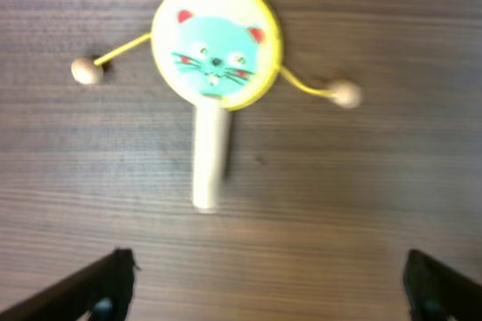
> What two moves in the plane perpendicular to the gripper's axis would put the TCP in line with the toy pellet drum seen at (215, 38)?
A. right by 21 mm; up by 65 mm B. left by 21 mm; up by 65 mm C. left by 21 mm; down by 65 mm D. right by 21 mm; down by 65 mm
B
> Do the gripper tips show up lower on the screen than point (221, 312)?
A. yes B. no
B
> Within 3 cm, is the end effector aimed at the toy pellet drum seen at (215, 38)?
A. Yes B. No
B
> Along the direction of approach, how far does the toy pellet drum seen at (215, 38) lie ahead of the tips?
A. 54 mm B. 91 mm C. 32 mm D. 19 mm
A
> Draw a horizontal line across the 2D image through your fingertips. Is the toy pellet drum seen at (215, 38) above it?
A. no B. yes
B
